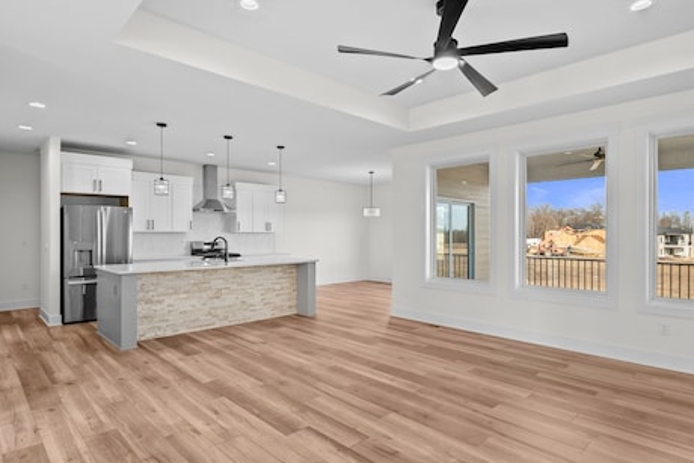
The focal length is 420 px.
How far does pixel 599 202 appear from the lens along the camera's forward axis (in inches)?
181

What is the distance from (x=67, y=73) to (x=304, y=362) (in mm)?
3286

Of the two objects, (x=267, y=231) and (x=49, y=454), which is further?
(x=267, y=231)

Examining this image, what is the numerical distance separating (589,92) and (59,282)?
272 inches

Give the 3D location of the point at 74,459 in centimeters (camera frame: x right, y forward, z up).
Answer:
(-153, 238, -128)

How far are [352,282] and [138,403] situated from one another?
7.92m

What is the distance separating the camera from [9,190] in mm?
6883

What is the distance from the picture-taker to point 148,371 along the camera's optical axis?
12.7 feet

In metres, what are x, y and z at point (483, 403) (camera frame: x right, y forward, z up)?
(1.02, 3.08, -1.29)

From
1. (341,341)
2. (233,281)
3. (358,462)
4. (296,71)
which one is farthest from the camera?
(233,281)

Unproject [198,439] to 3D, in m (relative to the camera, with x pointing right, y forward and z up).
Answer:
(-0.91, 2.58, -1.28)

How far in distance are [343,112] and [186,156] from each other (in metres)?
3.97

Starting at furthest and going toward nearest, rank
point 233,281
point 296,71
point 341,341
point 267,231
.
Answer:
1. point 267,231
2. point 233,281
3. point 341,341
4. point 296,71

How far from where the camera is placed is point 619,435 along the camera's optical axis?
258 cm

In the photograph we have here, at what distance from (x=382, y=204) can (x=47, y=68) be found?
27.8 ft

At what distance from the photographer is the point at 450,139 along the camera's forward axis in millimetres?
5679

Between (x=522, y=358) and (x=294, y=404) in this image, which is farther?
(x=522, y=358)

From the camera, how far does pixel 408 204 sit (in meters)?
6.21

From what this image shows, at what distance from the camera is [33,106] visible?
4.56m

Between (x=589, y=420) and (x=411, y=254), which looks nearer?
(x=589, y=420)

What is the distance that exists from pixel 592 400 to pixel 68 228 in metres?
6.65

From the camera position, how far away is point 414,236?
614 centimetres

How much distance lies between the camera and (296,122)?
16.5 ft
